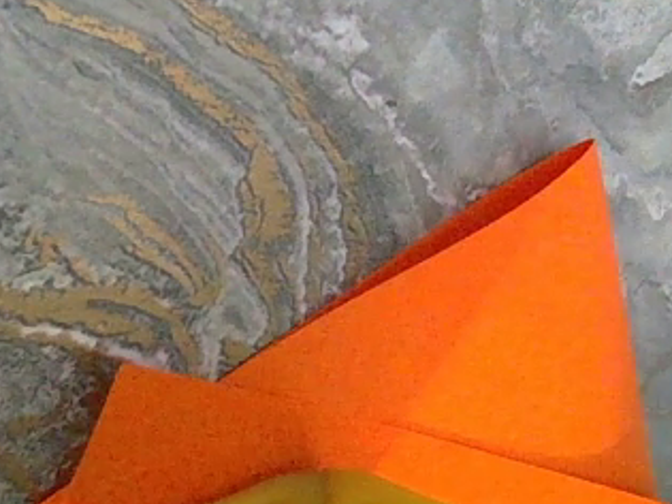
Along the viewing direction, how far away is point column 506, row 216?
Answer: Somewhere near 0.110m.
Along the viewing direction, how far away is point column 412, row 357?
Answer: Somewhere near 0.102m.
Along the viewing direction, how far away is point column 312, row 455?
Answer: Somewhere near 0.094m.
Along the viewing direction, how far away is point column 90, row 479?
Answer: Somewhere near 0.077m.
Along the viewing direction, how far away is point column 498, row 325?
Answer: Somewhere near 0.111m.
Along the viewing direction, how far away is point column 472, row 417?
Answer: Somewhere near 0.110m.
